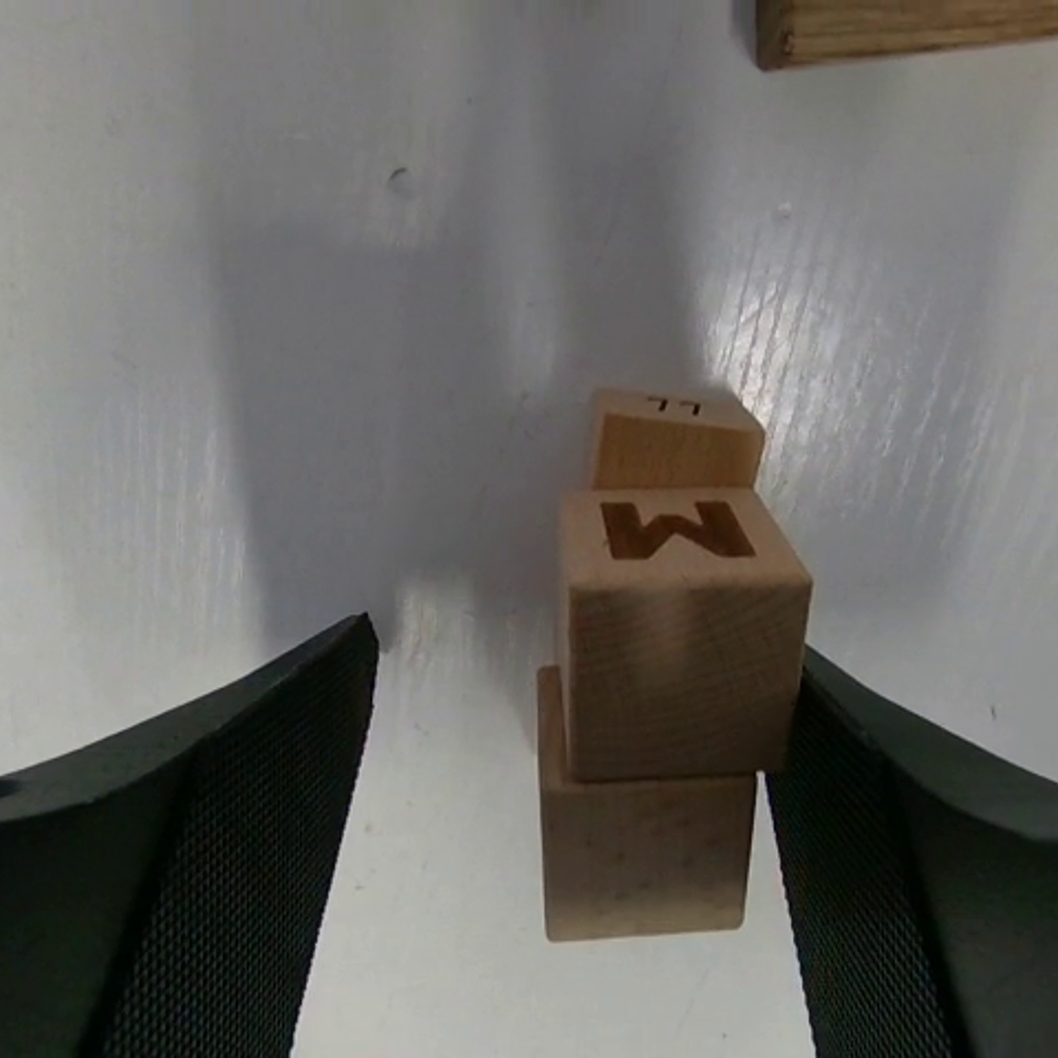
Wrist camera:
The span of the smaller pale block at (653, 439) along its longest direction is 2.5 centimeters.
The picture puts the tan rectangular block at (644, 858) at a depth of 12.2 centimeters.
Between the smaller pale block at (653, 439) and the long tan block at (801, 31), the lens is nearest to the long tan block.
